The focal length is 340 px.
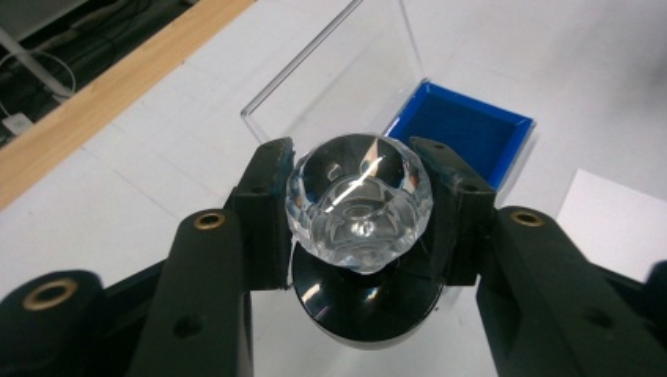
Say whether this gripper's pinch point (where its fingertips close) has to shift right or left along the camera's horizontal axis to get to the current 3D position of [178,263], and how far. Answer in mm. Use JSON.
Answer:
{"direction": "left", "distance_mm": 34}

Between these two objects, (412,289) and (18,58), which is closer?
(412,289)

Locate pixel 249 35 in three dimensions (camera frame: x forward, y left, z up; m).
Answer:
(0.345, 0.086, 0.156)

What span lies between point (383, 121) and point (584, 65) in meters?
0.171

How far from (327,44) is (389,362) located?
177 millimetres

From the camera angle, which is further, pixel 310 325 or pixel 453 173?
pixel 310 325

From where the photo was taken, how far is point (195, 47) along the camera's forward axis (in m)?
0.370

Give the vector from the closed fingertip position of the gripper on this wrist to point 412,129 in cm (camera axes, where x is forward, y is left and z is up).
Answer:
(13.4, -5.1, 3.7)

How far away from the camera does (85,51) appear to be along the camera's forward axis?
1.512 m

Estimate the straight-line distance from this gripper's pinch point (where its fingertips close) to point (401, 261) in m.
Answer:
0.032

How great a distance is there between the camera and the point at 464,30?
0.312 meters

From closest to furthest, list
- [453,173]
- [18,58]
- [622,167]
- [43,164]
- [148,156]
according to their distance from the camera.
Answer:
[453,173]
[622,167]
[148,156]
[43,164]
[18,58]

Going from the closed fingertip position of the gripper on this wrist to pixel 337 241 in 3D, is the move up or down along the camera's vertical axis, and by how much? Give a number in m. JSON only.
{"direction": "down", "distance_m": 0.017}

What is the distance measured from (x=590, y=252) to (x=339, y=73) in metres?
0.184

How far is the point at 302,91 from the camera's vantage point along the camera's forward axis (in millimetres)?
189

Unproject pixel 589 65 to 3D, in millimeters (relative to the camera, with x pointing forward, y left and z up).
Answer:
(273, -206, 100)

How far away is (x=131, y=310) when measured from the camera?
69mm

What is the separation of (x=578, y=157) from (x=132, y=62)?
43.3 cm

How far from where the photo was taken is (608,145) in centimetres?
23.5

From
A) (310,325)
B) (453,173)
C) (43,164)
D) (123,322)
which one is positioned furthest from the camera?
(43,164)

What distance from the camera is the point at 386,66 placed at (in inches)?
9.85

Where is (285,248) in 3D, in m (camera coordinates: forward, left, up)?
(0.090, 0.013, -0.016)

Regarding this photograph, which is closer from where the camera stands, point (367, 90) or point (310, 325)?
point (310, 325)

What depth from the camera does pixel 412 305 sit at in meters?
0.101

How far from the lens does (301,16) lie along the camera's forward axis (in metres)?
0.350

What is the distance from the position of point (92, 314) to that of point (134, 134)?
0.279 m
